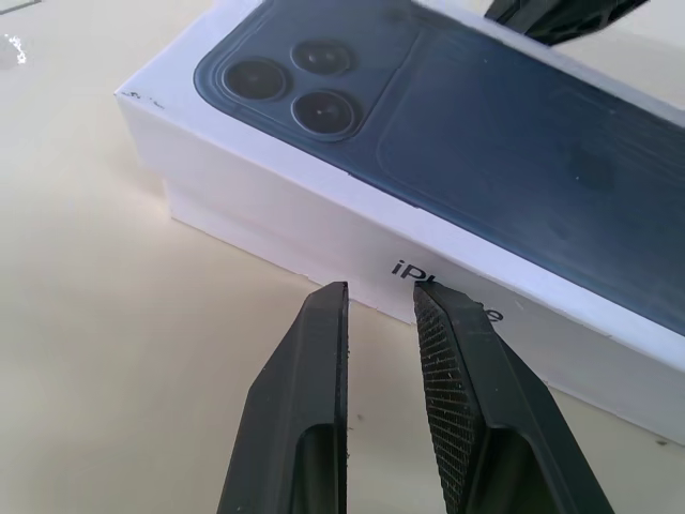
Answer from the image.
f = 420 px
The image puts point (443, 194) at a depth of 95 mm.
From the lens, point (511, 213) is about 97 mm away.
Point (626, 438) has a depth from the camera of 125 mm.
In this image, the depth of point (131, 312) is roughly 118 mm.
